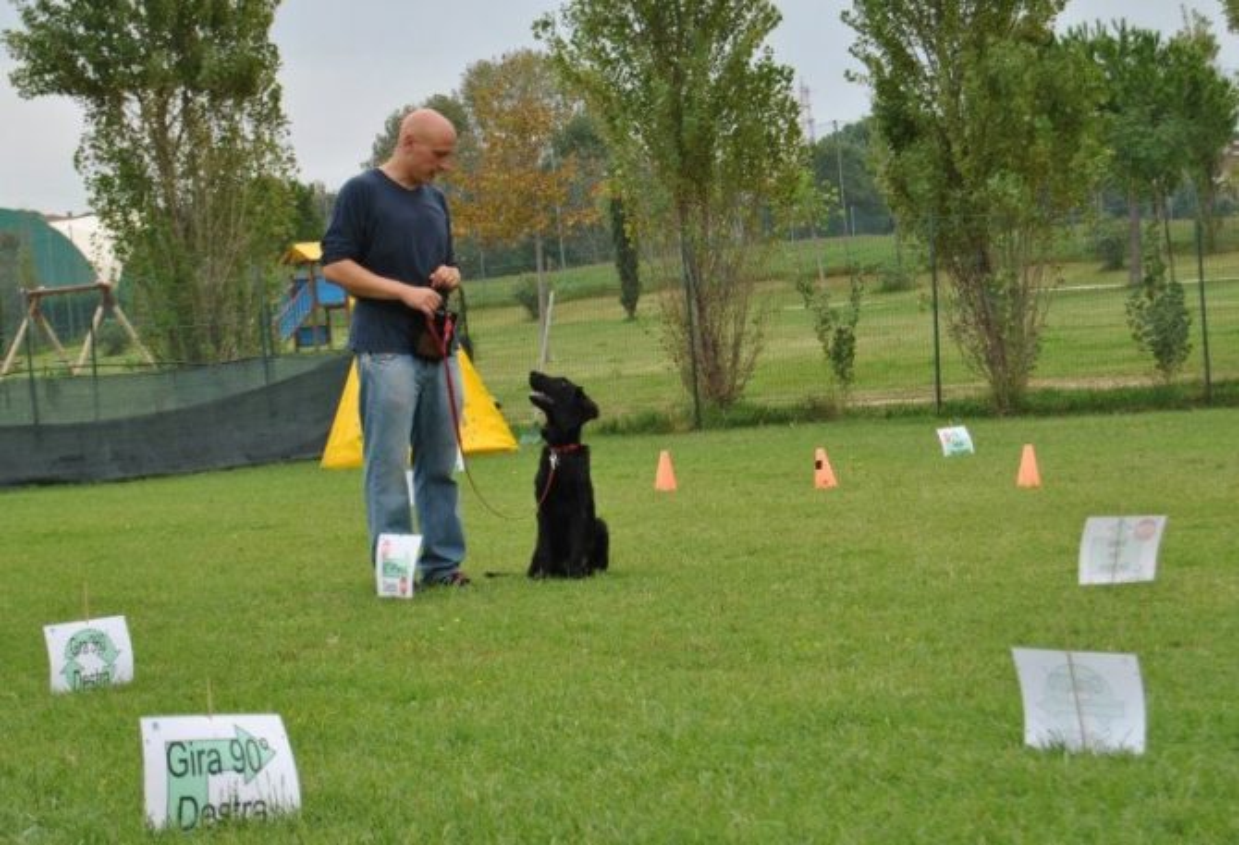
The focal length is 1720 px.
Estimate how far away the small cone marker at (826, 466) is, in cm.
1189.1
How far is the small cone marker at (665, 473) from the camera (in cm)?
1271.1
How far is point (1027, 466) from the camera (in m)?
11.086
